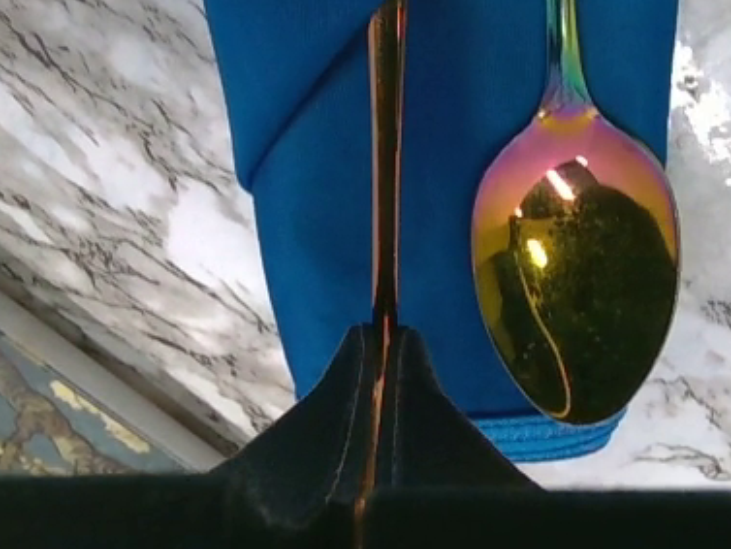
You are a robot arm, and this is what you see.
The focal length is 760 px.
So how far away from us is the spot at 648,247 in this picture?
about 14.3 cm

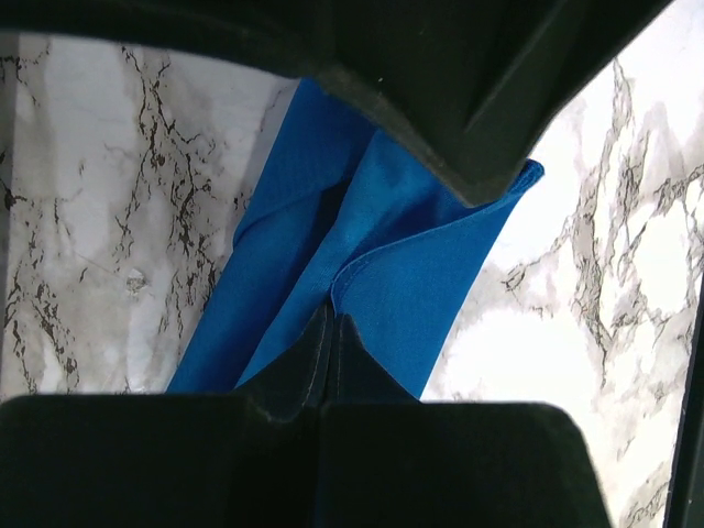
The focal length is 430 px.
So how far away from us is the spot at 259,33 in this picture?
about 3.7 cm

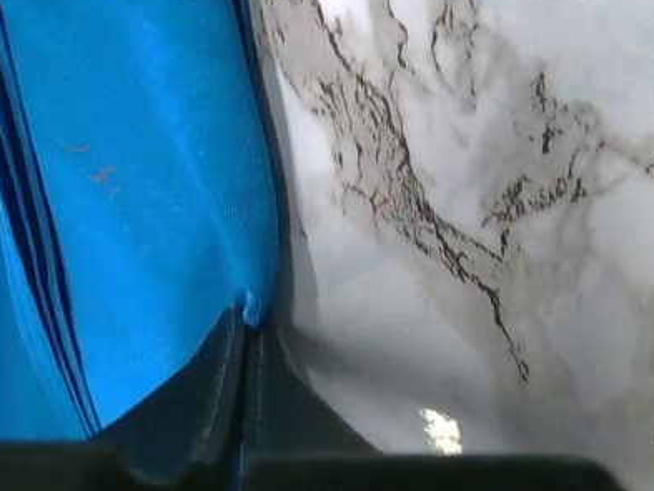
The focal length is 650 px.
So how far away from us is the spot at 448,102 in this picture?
about 11.5 cm

